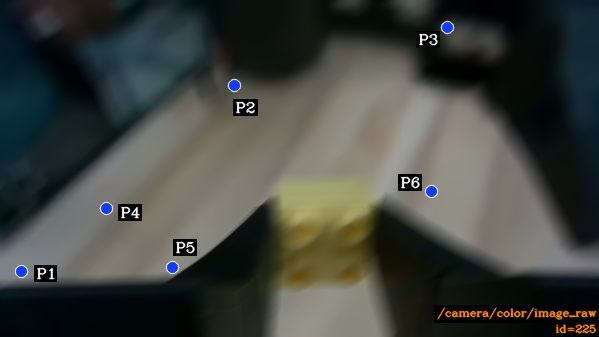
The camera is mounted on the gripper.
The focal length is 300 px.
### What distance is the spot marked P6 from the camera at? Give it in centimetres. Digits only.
28.1

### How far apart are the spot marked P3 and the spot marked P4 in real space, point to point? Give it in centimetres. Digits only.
32.2

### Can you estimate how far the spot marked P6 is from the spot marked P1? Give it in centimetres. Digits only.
37.5

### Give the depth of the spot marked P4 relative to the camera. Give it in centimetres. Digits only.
29.9

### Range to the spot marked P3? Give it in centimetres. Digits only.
12.3

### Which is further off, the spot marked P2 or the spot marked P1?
spot marked P2

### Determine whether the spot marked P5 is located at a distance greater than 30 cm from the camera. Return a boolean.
False

